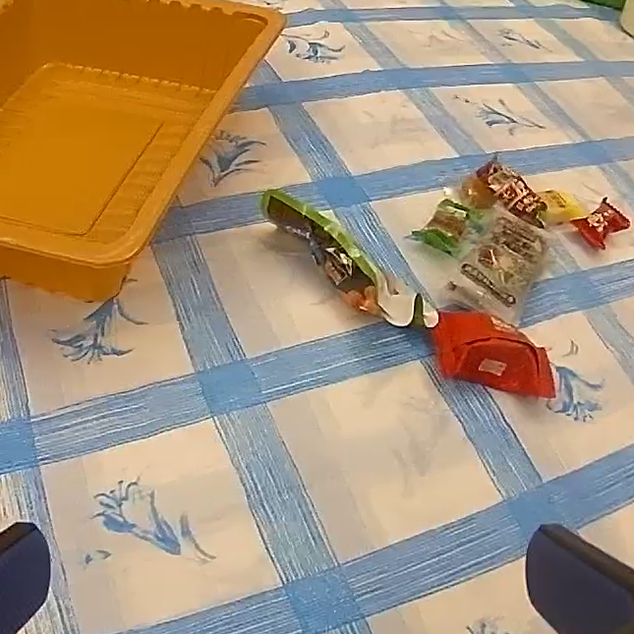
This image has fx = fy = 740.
To drag the large red packet seen at (491,355) toward the middle of the image, which side of it do you hold, left or right?
Answer: left
If the large red packet seen at (491,355) were moved to the other side of the long green wrapper, which way would it travel in the picture, right or left?
Answer: left
